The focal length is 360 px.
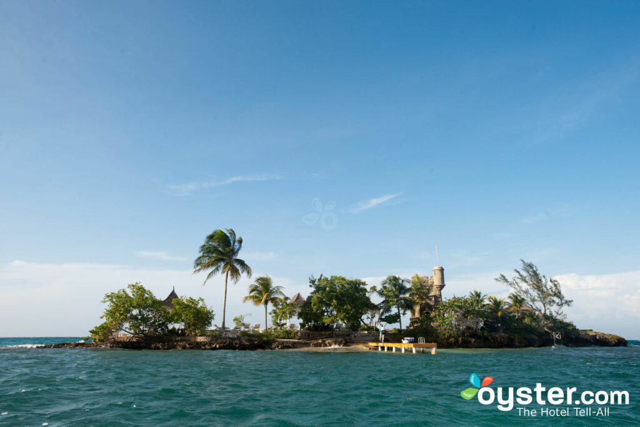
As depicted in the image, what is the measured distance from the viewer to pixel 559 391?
48.1 feet

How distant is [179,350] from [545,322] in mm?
50055

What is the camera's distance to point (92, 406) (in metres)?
11.3

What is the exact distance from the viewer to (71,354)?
3008 cm

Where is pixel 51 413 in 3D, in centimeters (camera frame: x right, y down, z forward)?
(-780, 581, 1051)

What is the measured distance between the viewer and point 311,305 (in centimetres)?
4100

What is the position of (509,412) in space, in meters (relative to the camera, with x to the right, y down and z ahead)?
(5.81, 6.12, 11.11)

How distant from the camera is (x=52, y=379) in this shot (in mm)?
16750

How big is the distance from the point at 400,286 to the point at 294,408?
3778cm

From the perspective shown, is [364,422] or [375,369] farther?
[375,369]

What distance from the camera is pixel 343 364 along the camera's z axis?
24.0 meters

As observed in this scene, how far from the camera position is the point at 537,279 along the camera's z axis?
182 feet

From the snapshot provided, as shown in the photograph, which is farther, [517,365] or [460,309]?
[460,309]

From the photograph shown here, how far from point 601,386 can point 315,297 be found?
88.9 feet

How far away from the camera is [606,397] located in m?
13.9

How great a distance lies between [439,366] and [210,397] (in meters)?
15.5

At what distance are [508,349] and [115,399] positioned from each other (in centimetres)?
4452

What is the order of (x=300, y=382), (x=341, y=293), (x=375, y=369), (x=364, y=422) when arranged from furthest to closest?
1. (x=341, y=293)
2. (x=375, y=369)
3. (x=300, y=382)
4. (x=364, y=422)

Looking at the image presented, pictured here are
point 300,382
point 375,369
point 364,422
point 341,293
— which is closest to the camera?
point 364,422

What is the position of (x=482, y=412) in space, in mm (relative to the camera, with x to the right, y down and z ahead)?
(4996, 6122, 11141)

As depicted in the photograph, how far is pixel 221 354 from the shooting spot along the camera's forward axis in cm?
3173

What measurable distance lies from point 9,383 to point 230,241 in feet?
95.7
